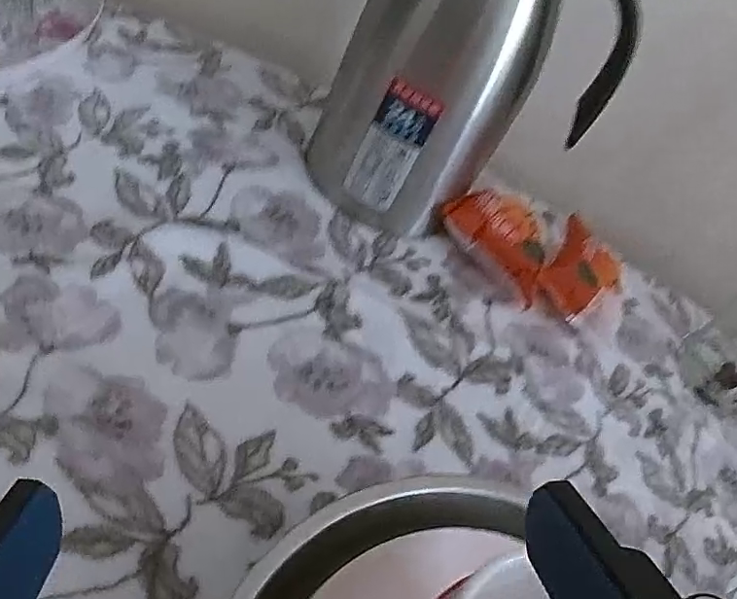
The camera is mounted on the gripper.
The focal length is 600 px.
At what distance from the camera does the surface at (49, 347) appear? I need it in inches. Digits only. 11.1
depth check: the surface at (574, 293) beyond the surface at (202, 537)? Yes.
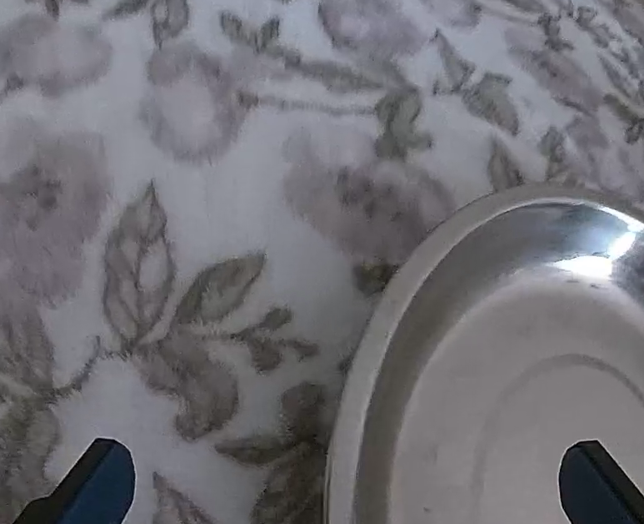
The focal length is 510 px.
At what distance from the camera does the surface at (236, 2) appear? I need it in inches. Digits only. 9.0
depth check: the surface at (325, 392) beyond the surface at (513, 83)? No.
